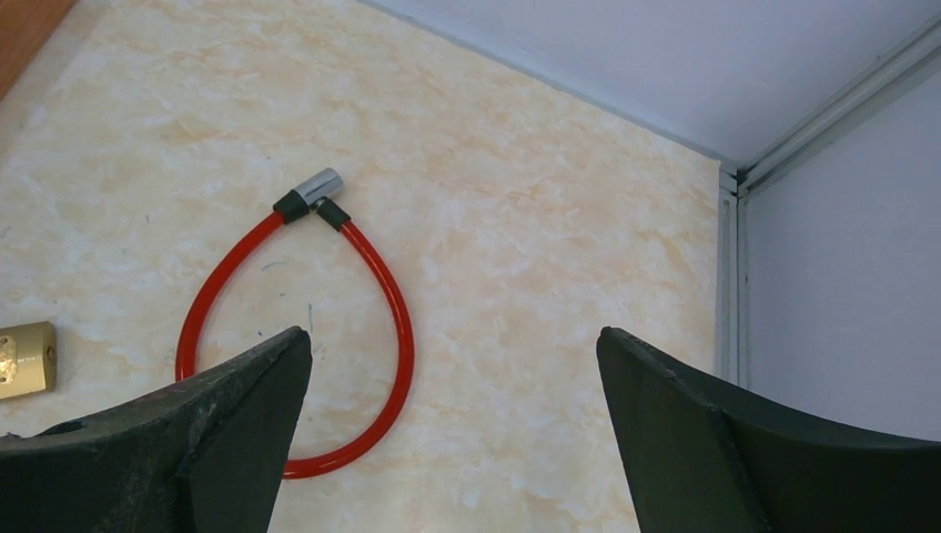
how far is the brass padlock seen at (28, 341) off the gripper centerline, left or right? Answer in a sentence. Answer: The lateral move that lines the hand up with the brass padlock seen at (28, 341) is 28.7 cm to the left.
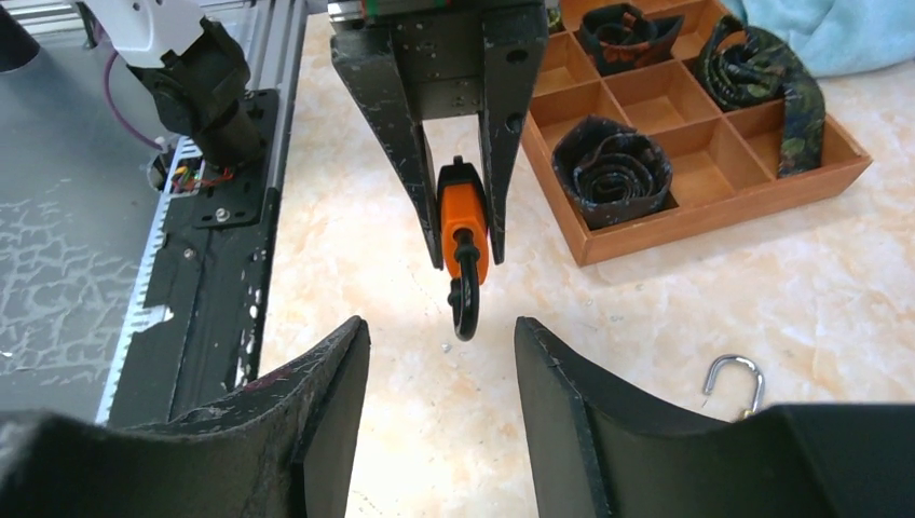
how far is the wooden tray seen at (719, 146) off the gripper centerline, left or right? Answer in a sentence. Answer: The lateral move that lines the hand up with the wooden tray seen at (719, 146) is 25.7 cm to the right.
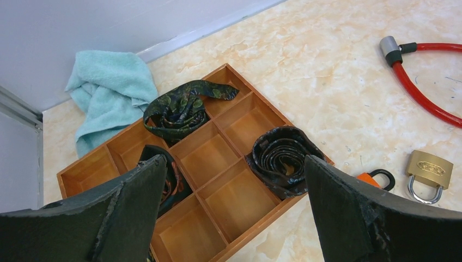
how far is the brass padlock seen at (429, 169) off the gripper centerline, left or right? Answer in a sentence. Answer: The lateral move that lines the hand up with the brass padlock seen at (429, 169) is 26.6 cm to the right.
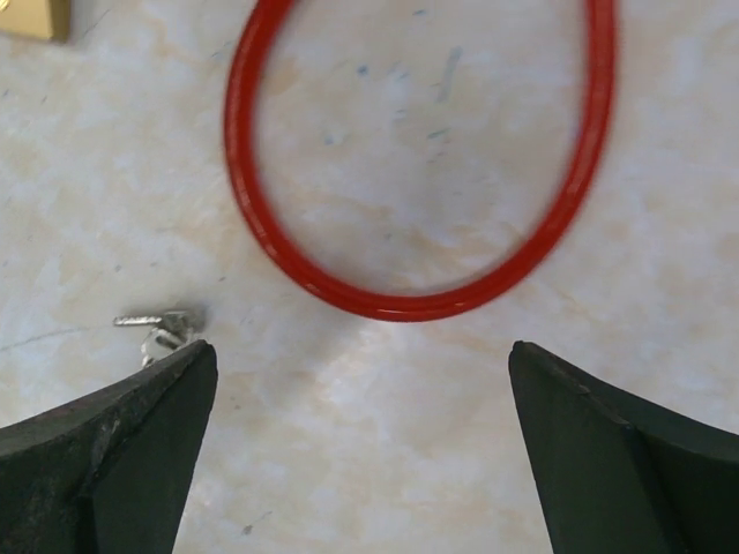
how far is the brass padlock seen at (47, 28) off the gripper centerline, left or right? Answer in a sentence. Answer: The lateral move that lines the hand up with the brass padlock seen at (47, 28) is 13.3 cm to the left.
